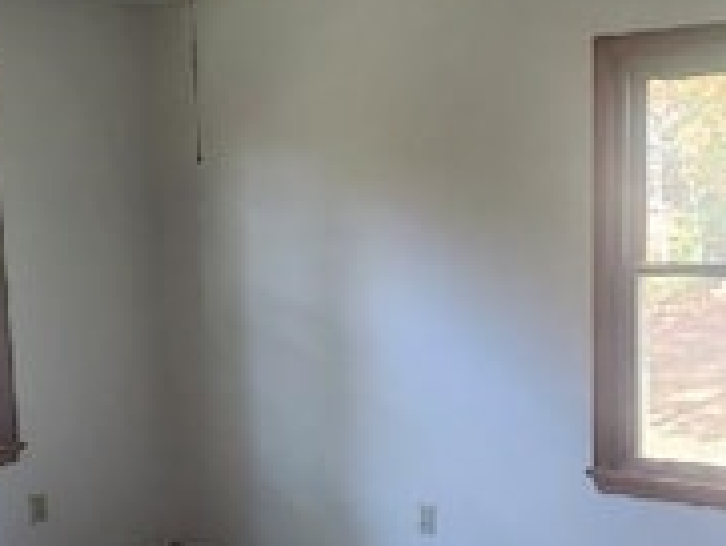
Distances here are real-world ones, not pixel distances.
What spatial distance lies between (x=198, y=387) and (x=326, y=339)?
0.79 meters

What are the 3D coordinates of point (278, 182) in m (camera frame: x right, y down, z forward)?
(-0.29, -0.34, 4.24)

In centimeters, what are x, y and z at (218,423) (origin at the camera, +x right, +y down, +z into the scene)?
(-57, 64, 459)

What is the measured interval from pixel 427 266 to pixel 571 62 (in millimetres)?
883

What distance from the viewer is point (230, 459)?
4559 millimetres

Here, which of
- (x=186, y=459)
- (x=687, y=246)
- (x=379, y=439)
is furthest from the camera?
(x=186, y=459)

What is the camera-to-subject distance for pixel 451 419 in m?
3.80

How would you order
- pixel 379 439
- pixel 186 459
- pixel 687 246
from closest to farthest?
pixel 687 246 → pixel 379 439 → pixel 186 459

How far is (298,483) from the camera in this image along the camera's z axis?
170 inches

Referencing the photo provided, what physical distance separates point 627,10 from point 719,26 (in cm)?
31

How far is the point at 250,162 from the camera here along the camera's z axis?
14.2 feet

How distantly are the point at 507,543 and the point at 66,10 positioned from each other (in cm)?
263

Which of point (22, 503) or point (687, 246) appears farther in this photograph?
point (22, 503)

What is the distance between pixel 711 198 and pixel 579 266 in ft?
1.58

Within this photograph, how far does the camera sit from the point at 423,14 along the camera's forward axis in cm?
374

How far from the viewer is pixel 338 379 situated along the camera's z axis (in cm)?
412

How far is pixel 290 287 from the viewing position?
424cm

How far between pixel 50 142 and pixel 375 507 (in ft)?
6.13

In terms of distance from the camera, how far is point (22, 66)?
4267 millimetres

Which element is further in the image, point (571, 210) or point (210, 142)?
point (210, 142)

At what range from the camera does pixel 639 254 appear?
10.8ft

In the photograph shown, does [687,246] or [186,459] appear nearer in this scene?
[687,246]

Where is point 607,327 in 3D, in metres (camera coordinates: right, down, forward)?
(0.79, 0.18, 3.34)
